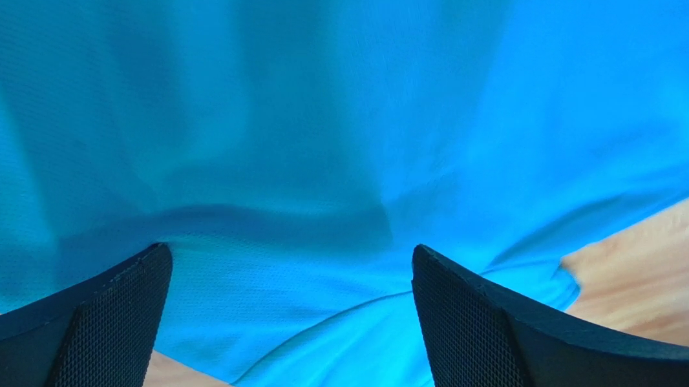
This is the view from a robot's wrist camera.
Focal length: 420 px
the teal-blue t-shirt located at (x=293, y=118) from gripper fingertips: 1.9 inches
